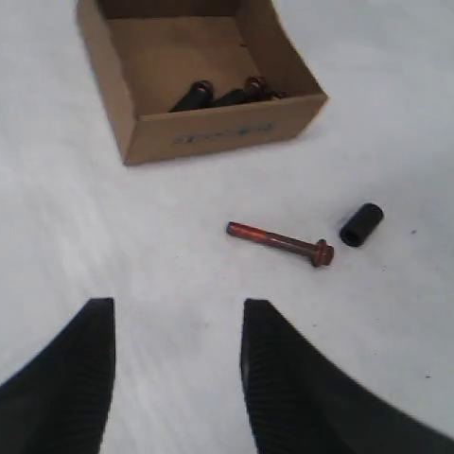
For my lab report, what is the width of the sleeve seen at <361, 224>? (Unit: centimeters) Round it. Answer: 2 centimeters
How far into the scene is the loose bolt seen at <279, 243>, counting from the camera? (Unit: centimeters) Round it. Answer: 32 centimeters
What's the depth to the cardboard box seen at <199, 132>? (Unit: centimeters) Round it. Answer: 32 centimeters
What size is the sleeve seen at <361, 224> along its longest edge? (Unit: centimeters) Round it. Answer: 4 centimeters
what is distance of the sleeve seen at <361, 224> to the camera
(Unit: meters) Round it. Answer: 0.33 meters
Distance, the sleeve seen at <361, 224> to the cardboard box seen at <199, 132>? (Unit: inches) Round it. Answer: 5 inches
